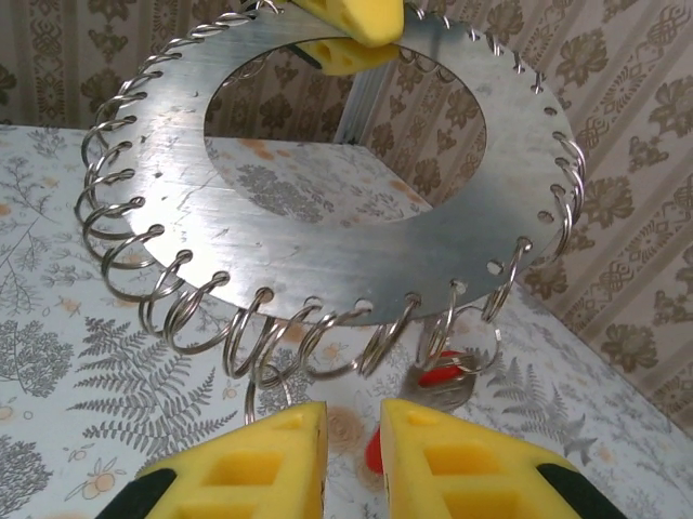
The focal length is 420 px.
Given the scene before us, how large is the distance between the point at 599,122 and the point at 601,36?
110 mm

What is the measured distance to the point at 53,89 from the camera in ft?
1.899

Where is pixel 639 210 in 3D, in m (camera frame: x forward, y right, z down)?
(0.531, 0.368, -0.062)

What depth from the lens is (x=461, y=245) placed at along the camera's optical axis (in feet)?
0.338

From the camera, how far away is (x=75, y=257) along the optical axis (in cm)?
38.5

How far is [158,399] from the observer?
12.14 inches

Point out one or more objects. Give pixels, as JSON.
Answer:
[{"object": "red-headed key", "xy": [444, 376]}, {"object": "keyring", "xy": [326, 231]}]

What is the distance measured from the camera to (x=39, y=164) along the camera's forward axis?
0.469 metres

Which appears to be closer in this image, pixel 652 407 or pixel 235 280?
pixel 235 280

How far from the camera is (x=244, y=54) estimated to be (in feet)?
0.473

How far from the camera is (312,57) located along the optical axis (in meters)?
0.177

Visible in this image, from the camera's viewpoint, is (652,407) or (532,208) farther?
(652,407)

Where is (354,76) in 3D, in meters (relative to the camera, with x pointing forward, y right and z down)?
(0.845, 0.010, -0.367)

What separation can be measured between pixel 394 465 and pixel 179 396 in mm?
287

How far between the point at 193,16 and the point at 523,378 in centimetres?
66.5

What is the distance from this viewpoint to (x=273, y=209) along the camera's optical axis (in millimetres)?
562

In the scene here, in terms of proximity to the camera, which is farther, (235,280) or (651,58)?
(651,58)

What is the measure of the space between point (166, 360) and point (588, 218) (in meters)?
0.552
